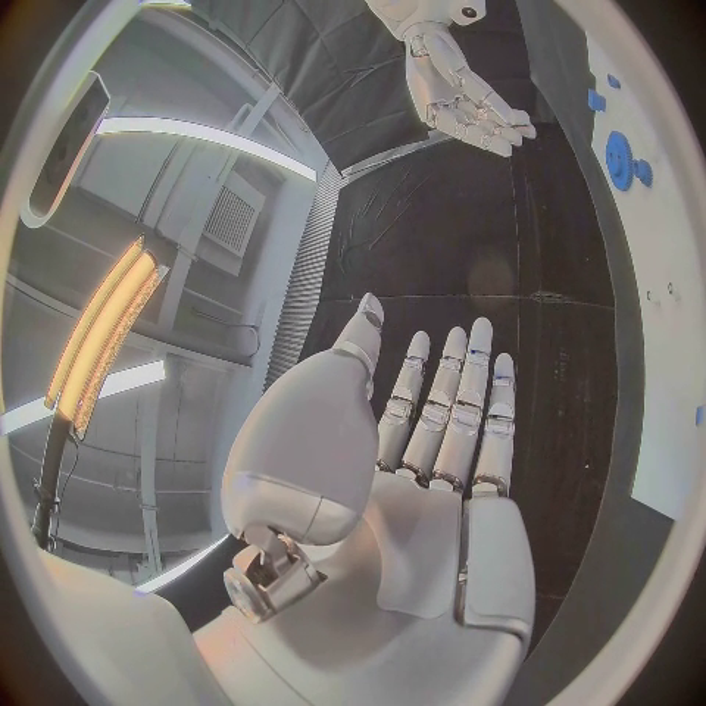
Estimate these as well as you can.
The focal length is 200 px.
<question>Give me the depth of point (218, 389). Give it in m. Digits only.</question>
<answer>1.75</answer>
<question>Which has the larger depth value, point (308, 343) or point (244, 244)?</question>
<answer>point (244, 244)</answer>
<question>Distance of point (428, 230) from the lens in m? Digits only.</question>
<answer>0.81</answer>
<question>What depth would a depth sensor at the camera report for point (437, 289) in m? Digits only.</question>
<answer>0.75</answer>
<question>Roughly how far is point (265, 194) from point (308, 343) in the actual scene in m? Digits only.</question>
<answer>1.83</answer>
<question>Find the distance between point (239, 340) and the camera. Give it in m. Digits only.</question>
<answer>1.88</answer>
